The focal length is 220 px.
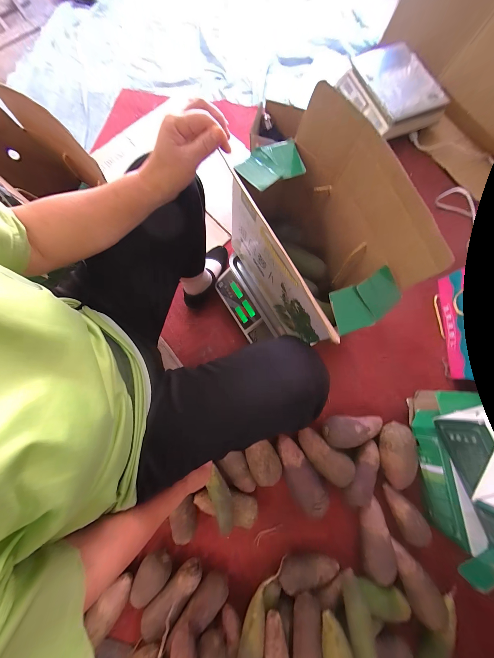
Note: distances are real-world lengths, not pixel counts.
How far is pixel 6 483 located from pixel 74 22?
6.458 feet

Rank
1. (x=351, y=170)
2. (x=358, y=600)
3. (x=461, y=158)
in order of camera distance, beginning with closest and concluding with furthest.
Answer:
(x=351, y=170) < (x=358, y=600) < (x=461, y=158)

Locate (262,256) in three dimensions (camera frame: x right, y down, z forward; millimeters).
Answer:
(33, -159, 480)

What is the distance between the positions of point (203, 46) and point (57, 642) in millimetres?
1778

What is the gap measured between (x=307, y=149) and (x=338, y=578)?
100.1cm

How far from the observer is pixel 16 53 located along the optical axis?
1.037 meters

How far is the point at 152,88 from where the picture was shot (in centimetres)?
98.3

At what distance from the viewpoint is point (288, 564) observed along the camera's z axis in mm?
564

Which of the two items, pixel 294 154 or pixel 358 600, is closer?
pixel 294 154

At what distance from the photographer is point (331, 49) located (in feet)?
3.218

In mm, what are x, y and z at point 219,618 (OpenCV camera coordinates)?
(-67, 706, 537)

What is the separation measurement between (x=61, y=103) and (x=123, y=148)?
1.426 ft

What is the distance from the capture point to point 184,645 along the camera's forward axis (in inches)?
18.60

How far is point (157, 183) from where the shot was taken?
0.279 m

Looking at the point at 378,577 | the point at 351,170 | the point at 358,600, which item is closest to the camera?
the point at 351,170

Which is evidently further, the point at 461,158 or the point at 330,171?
the point at 461,158

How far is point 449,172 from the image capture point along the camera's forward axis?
2.749 feet

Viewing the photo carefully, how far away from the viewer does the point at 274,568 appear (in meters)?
0.574

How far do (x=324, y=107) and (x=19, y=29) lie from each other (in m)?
1.894

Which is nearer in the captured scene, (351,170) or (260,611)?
(351,170)

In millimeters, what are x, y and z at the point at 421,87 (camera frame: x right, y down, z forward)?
(658, -912, 831)

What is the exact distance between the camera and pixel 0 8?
1.107 metres

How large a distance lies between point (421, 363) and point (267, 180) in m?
0.723
